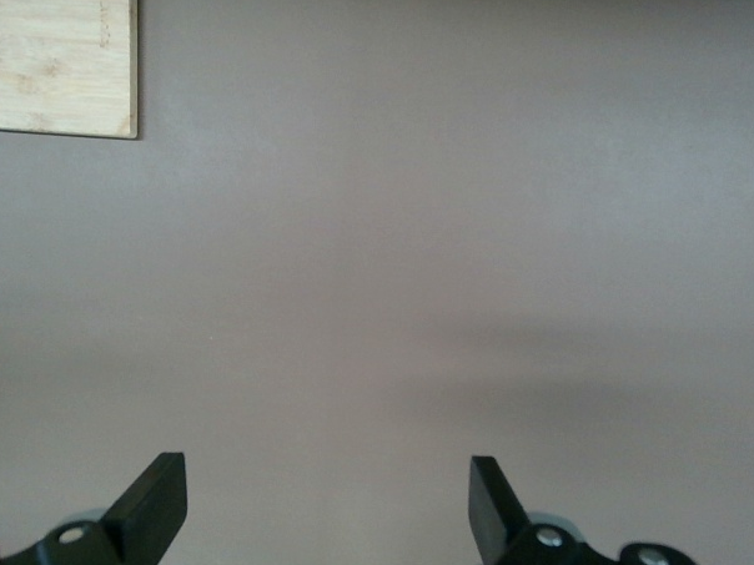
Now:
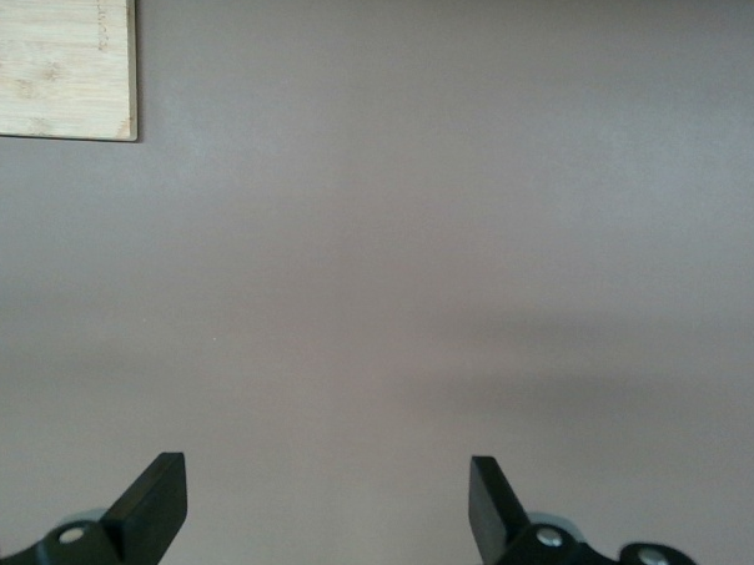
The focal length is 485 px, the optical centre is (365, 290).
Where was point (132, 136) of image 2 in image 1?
[133, 133]
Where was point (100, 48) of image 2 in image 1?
[102, 44]
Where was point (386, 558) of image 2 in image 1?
[379, 559]
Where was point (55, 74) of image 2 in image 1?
[56, 69]
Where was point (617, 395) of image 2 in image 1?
[610, 399]
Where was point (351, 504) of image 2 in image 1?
[345, 505]
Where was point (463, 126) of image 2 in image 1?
[463, 130]
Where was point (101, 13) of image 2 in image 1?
[104, 10]
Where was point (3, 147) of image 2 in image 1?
[0, 142]
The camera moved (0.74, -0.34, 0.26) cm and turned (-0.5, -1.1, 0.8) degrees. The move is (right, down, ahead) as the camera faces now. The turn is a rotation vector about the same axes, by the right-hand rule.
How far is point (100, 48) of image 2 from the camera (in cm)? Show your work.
In image 1: (102, 44)
Lens distortion: small
With the camera's turn undone = (102, 44) rotated by (0.5, 1.1, -0.8) degrees = (109, 45)
Disparity in x = 109 − 100 = 9 px, too small to triangulate
Depth by eye ≈ 49.6 cm
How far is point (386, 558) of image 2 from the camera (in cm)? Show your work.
In image 1: (379, 559)
Lens distortion: small
With the camera's turn undone = (379, 559) rotated by (0.5, 1.1, -0.8) degrees = (392, 553)
Disparity in x = 392 − 386 = 6 px, too small to triangulate
Depth by eye ≈ 60.4 cm
